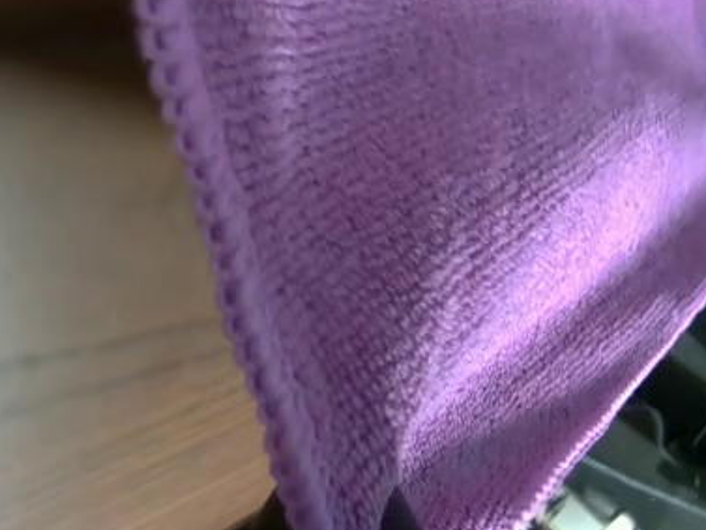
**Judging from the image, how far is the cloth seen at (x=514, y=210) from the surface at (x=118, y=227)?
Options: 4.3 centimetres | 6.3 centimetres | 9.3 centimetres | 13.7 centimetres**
9.3 centimetres

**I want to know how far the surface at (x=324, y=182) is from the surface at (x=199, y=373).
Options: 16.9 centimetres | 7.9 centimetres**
7.9 centimetres

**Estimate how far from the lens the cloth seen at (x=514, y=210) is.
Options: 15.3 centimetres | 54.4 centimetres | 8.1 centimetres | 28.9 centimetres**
15.3 centimetres

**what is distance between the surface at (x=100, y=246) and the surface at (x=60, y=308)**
1.5 centimetres

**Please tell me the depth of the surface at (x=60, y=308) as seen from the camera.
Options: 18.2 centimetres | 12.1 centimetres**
12.1 centimetres

